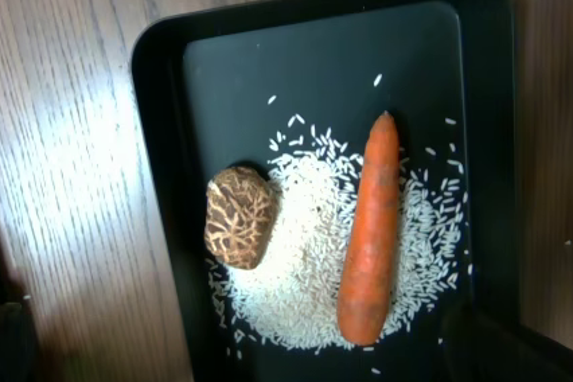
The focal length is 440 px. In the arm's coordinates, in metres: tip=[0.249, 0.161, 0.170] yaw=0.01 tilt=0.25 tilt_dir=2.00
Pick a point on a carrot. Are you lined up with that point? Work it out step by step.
Carrot: at (365, 281)
Going straight down, the gripper lands at: (268, 161)
Error right in the image ≈ 0.058 m
Error up in the image ≈ -0.064 m
Image right, in the arm's axes = (cos(yaw), sin(yaw)) = (cos(0.01), sin(0.01)) = (1.000, 0.010)
Image up, in the arm's axes = (-sin(yaw), cos(yaw)) = (-0.010, 1.000)
Move = error right × image right + error up × image up = 0.058 × (1.000, 0.010) + (-0.064) × (-0.010, 1.000) = (0.059, -0.063) m
Goal = tip + move = (0.249, 0.161) + (0.059, -0.063) = (0.308, 0.098) m
Length of the move = √(0.059² + (-0.063)²) = 0.086 m
Lined up (within 0.02 m)? 0.086 ≥ 0.02, so no
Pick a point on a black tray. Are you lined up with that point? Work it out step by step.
Black tray: at (416, 28)
Going straight down, the gripper lands at: (268, 161)
Error right in the image ≈ 0.079 m
Error up in the image ≈ 0.078 m
Image right, in the arm's axes = (cos(yaw), sin(yaw)) = (cos(0.01), sin(0.01)) = (1.000, 0.010)
Image up, in the arm's axes = (-sin(yaw), cos(yaw)) = (-0.010, 1.000)
Move = error right × image right + error up × image up = 0.079 × (1.000, 0.010) + 0.078 × (-0.010, 1.000) = (0.078, 0.079) m
Goal = tip + move = (0.249, 0.161) + (0.078, 0.079) = (0.327, 0.240) m
Length of the move = √(0.078² + 0.079²) = 0.111 m
Lined up (within 0.02 m)? 0.111 ≥ 0.02, so no
